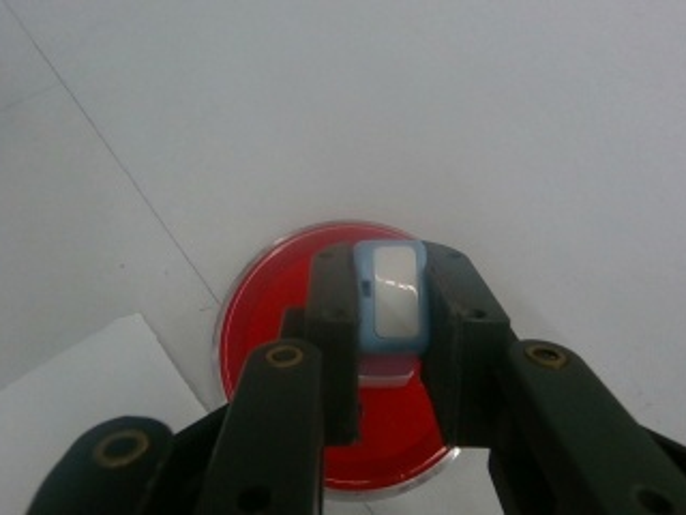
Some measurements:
<question>Say how far pixel (256,209) is from pixel (58,202). I need it in cm. Leave out the unit.</question>
<answer>6.7</answer>
<question>What depth does the camera see pixel (256,209) at, in cm? Leave out the unit.</question>
<answer>16.2</answer>
<question>Estimate the distance between the camera and pixel (528,391). I need it in cm. Leave out the unit.</question>
<answer>6.4</answer>
<question>What's the range from the camera to pixel (307,262), in cm? Leave out the unit.</question>
<answer>14.1</answer>
<question>What's the depth to pixel (58,202), in cm? Leave out the unit.</question>
<answer>15.7</answer>
<question>Tell me the distance from the camera to pixel (155,385). I need it in cm. Leave out the unit.</question>
<answer>13.6</answer>
